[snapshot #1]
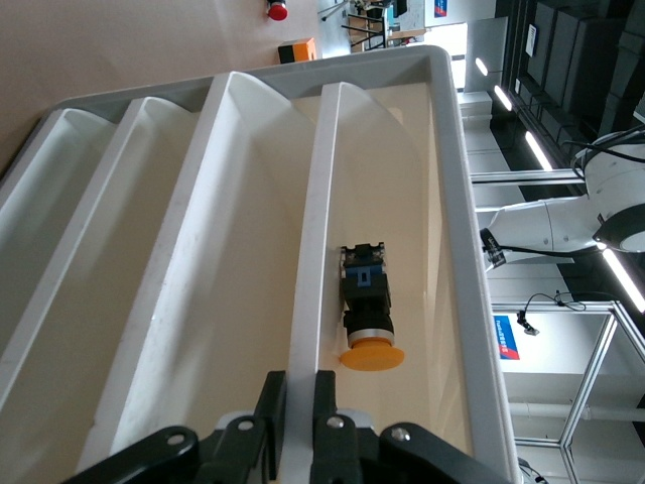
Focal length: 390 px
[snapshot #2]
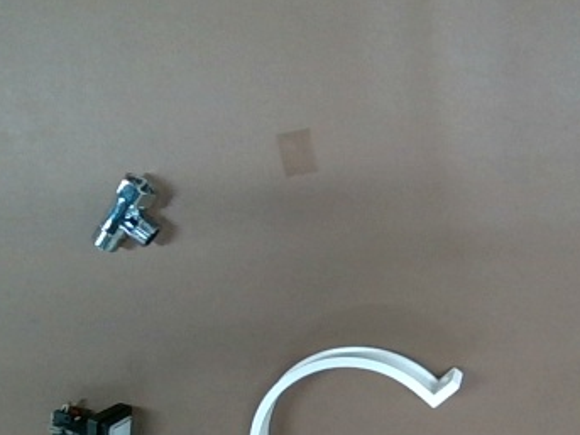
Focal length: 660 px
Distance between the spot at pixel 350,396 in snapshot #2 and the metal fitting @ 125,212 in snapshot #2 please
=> 208 mm
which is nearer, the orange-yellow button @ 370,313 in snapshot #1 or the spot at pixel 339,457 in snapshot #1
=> The spot at pixel 339,457 in snapshot #1
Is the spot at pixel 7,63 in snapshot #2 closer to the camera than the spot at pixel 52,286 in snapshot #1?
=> No
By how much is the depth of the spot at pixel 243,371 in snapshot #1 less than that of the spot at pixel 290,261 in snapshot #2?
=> 247 mm
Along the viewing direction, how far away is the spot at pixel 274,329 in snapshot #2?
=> 484 mm
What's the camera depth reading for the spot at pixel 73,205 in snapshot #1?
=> 273 mm
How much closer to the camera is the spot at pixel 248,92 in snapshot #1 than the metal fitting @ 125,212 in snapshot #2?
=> 241 mm
